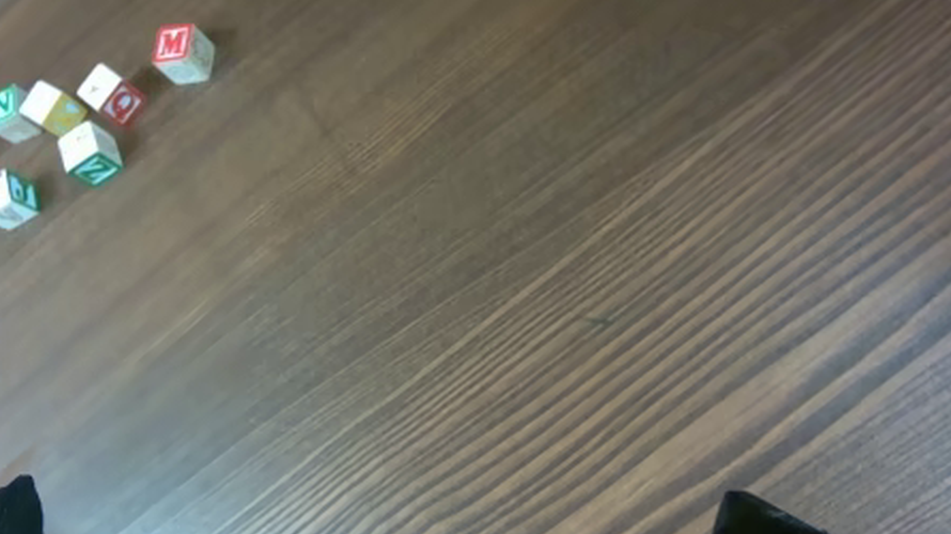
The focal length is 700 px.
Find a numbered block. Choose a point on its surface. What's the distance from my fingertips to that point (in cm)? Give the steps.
Where the fingertips would meet: pixel (374, 523), depth ≈ 9.5 cm
Numbered block: pixel (184, 50), depth ≈ 49.5 cm
Ahead = object depth − fingertip depth = 49.5 − 9.5 = 40.0 cm
Right of the fingertips ≈ -13.6 cm
Down from the fingertips ≈ -19.1 cm
Straight-line distance = √(ahead² + right² + down²) = √(40.0² + (-13.6)² + (-19.1)²) = 46.4 cm
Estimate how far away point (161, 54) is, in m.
0.50
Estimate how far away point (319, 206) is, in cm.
45.1
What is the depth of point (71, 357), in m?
0.48
